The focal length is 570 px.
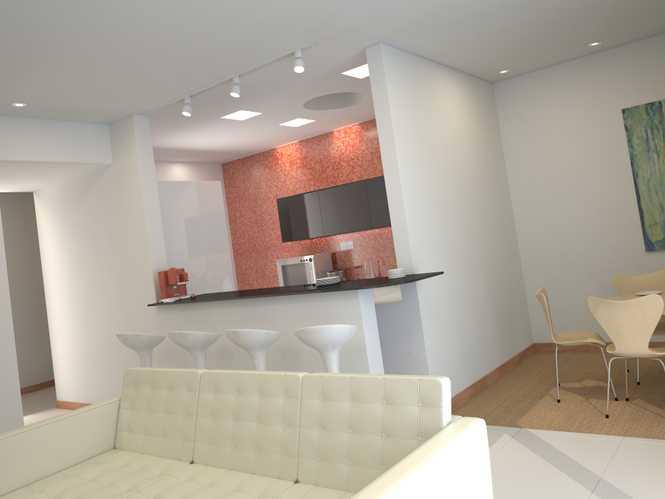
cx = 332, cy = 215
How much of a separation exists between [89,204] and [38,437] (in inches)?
146

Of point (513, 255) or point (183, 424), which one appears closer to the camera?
point (183, 424)

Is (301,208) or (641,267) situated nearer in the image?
(641,267)

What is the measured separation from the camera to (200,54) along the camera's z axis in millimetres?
4584

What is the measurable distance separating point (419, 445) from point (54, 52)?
143 inches

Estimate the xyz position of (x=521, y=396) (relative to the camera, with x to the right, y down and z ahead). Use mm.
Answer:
(1672, 1593, 5077)

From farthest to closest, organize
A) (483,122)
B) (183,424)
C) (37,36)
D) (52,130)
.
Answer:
(483,122)
(52,130)
(37,36)
(183,424)

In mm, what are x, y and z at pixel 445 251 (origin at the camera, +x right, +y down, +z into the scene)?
(1040, 326, 5276)

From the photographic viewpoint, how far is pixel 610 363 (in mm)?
4256

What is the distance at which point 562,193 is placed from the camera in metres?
6.43

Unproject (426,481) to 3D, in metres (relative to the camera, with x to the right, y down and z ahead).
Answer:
(0.33, 0.92, 1.99)

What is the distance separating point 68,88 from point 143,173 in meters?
1.28

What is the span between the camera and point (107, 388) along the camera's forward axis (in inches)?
257

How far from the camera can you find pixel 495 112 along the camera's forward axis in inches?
267

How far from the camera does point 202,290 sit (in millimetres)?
6620

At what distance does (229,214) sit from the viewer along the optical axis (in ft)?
31.9

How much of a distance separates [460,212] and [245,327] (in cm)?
233

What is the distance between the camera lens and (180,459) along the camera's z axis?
3.27m

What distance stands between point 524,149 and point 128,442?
5138 mm

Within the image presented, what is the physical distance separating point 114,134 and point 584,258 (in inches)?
209

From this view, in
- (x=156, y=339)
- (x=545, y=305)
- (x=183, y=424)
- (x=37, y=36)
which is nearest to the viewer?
(x=183, y=424)

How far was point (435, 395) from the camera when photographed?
2.40 m

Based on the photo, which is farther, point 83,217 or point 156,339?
point 83,217
